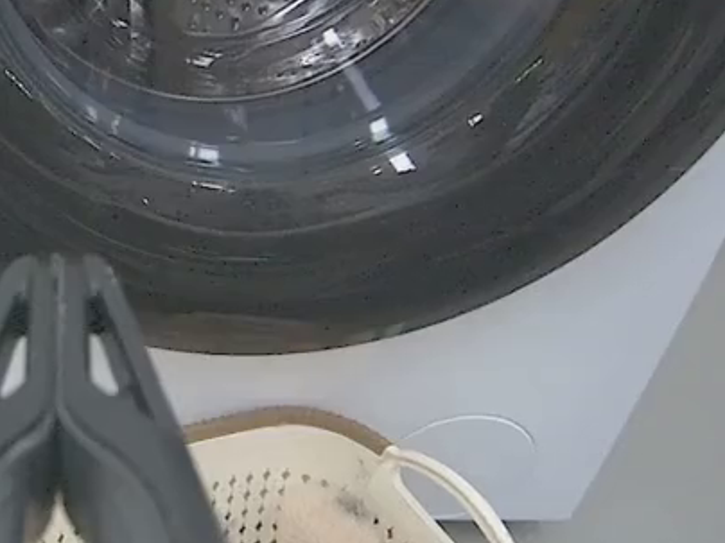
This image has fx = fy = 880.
dist pixel 700,404 to pixel 445,212 (mm)? Roughly is fine. Tell me briefly.
The distance separating pixel 700,404 and pixel 445,212 is roughly 566 mm.

Is pixel 157,103 nearer the camera than pixel 700,404, or is it the reverse? Tell me briefly.
Between pixel 157,103 and pixel 700,404, the one more in the foreground is pixel 157,103.

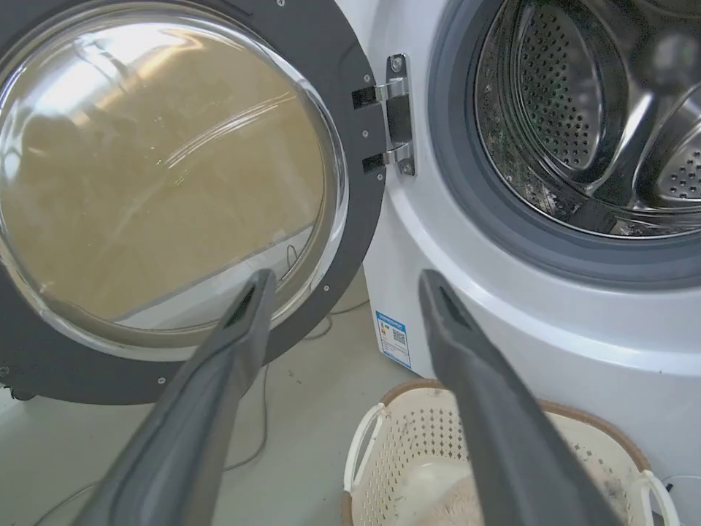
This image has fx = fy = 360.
dist pixel 140,38 to pixel 518,158 (mm)? Roughly is fine. Tell me briefly.
The distance separating pixel 140,38 and pixel 518,158 is roughly 663 mm.

Is pixel 396,95 nearer the camera than pixel 341,439, or is it the reverse? Tell me briefly.
Between pixel 396,95 and pixel 341,439, the one more in the foreground is pixel 396,95.

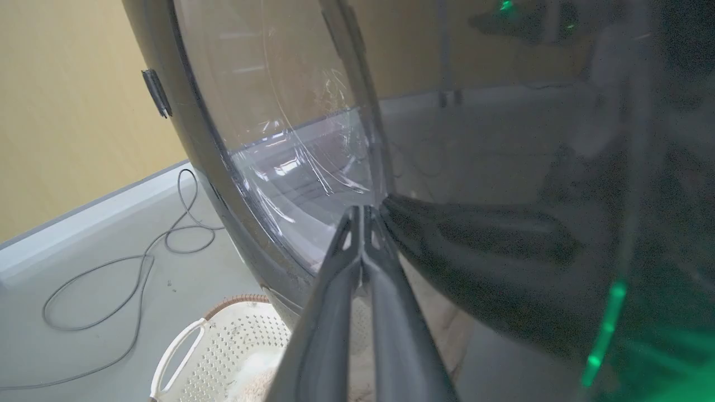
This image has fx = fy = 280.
dist pixel 238,317 to pixel 56,39 (mm)? Roughly is fine. Tell me briefly.
The distance separating pixel 238,317 and pixel 56,39 is roughly 850 mm.

Is pixel 56,39 nearer the camera than pixel 154,140, or is it the reverse? Tell me briefly.
Between pixel 56,39 and pixel 154,140, the one more in the foreground is pixel 56,39.

